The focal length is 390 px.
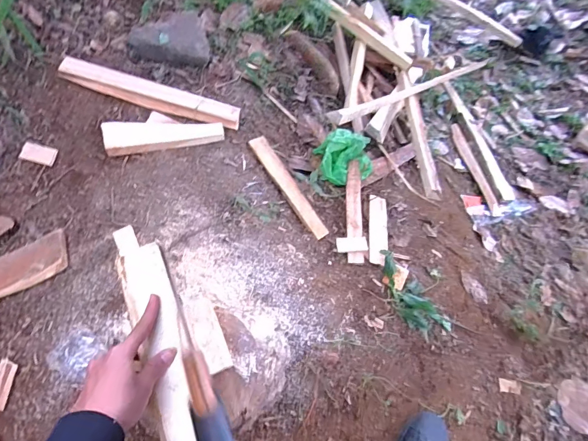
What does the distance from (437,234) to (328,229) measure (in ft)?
1.025

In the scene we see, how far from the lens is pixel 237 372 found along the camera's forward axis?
0.531 m

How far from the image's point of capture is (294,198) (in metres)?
0.922

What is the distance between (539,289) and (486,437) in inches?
17.85

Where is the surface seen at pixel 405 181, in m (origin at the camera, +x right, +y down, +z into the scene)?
(0.324, -0.115, 1.134)

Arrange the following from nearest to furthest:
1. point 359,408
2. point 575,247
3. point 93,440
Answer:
1. point 93,440
2. point 359,408
3. point 575,247

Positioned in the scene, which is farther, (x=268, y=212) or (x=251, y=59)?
(x=251, y=59)

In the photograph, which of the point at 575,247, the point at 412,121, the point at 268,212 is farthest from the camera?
the point at 575,247

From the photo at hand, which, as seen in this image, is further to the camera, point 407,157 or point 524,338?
point 407,157

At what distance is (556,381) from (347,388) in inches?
22.79

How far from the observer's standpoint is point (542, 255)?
47.33 inches

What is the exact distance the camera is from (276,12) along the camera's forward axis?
3.638ft

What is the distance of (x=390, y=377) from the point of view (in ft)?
2.580

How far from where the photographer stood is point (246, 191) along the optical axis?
0.871 metres

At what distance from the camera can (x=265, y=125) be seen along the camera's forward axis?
101.6 cm

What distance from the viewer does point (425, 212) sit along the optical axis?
108.4 centimetres

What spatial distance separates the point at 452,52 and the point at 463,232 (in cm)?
108.2

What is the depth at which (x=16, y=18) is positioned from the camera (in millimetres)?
870

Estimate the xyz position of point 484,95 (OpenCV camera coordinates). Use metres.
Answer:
(0.800, -0.527, 1.636)

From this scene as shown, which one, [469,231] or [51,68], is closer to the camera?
[51,68]

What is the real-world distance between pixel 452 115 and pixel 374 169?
53.7cm

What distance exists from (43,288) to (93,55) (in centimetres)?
54.0

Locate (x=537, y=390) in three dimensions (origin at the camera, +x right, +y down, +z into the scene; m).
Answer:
(0.579, 0.405, 0.924)
